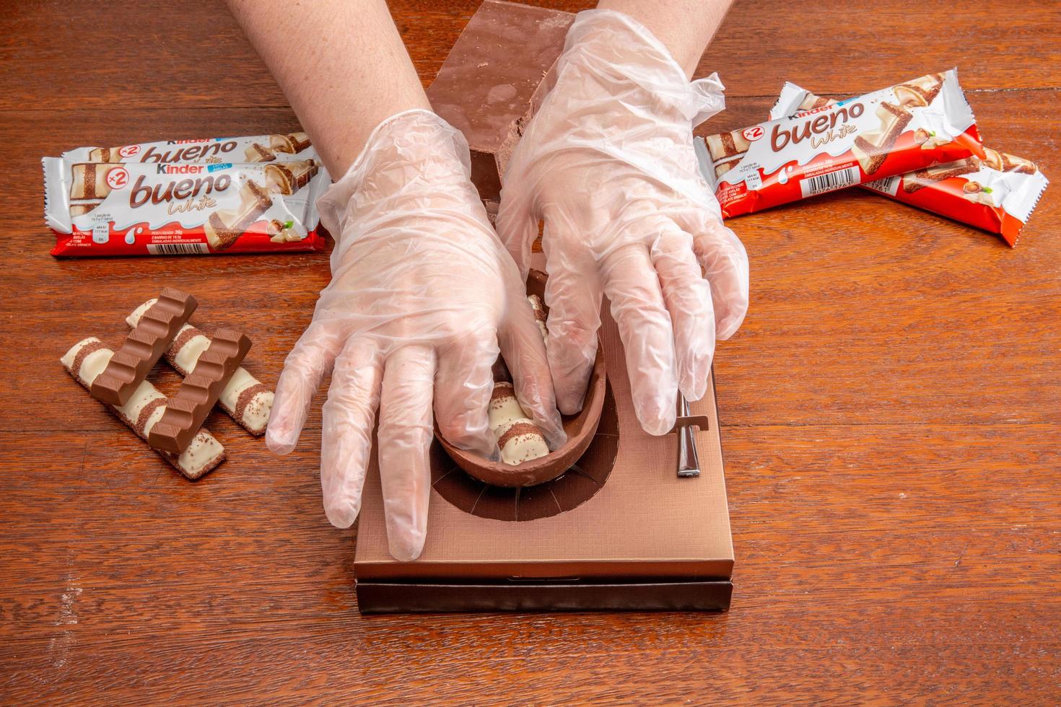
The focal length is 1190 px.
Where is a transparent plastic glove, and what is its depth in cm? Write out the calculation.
Location: (408, 327)
Endpoints: (393, 552), (431, 113)
Apparent span = sqrt((431 - 393)**2 + (552 - 113)**2) = 441 px
Physical span ~ 19.5 cm
Depth = focal length * physical span / apparent span = 1190 * 19.5 / 441 = 52.6 cm
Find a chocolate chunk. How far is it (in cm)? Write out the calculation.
Location: (200, 391)
Endpoints: (160, 449), (239, 332)
Apparent span = sqrt((239 - 160)**2 + (449 - 332)**2) = 141 px
Physical span ~ 6.6 cm
Depth = focal length * physical span / apparent span = 1190 * 6.6 / 141 = 55.7 cm
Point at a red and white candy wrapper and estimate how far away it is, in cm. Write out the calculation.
Location: (841, 146)
Endpoints: (708, 179), (971, 112)
Apparent span = sqrt((971 - 708)**2 + (179 - 112)**2) = 271 px
Physical span ~ 14.4 cm
Depth = focal length * physical span / apparent span = 1190 * 14.4 / 271 = 63.2 cm
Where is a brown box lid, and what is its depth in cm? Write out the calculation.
Location: (587, 532)
Endpoints: (354, 564), (724, 488)
Apparent span = sqrt((724 - 354)**2 + (564 - 488)**2) = 378 px
Physical span ~ 15.8 cm
Depth = focal length * physical span / apparent span = 1190 * 15.8 / 378 = 49.7 cm
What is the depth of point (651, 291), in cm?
50.5
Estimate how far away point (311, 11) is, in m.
0.57
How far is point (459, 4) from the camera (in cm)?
74.3
